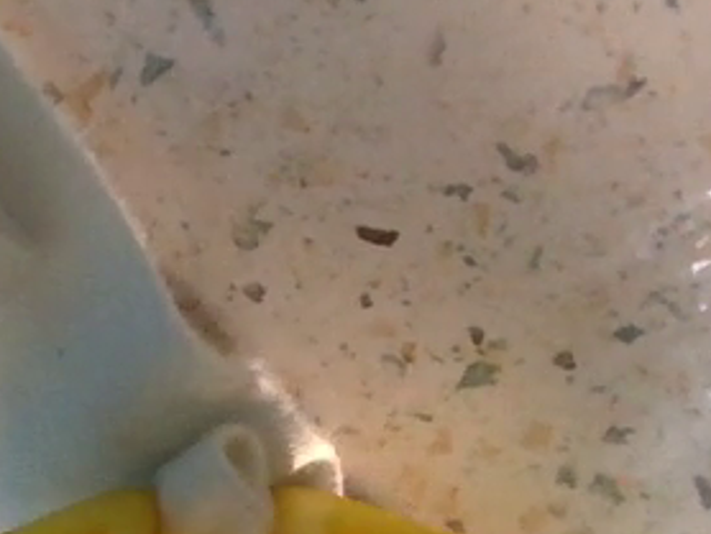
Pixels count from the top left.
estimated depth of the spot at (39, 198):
84 mm.
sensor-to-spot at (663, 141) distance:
81 mm.
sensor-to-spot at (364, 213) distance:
85 mm.
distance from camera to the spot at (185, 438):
90 mm.
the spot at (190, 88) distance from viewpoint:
81 mm.
